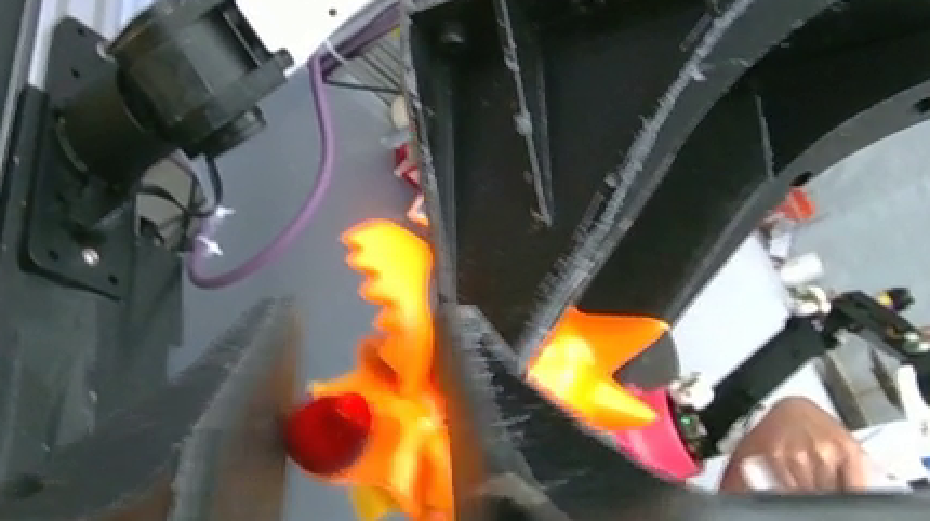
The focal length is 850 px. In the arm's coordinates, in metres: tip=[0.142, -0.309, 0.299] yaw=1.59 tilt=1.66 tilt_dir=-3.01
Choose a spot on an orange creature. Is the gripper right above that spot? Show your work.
Orange creature: at (368, 431)
Where the gripper would land: (367, 312)
Gap right in the image ≈ 0.001 m
Gap up in the image ≈ -0.024 m
Image right, in the arm's axes = (cos(yaw), sin(yaw)) = (cos(1.59), sin(1.59)) = (-0.019, 1.000)
Image up, in the arm's axes = (-sin(yaw), cos(yaw)) = (-1.000, -0.019)
Move = gap right × image right + gap up × image up = 0.001 × (-0.019, 1.000) + (-0.024) × (-1.000, -0.019) = (0.024, 0.001) m
New position = tip + move = (0.142, -0.309) + (0.024, 0.001) = (0.166, -0.308) m
Length of the move = √(0.024² + 0.001²) = 0.024 m
Lined up (within 0.02 m)? 0.024 ≥ 0.02, so no
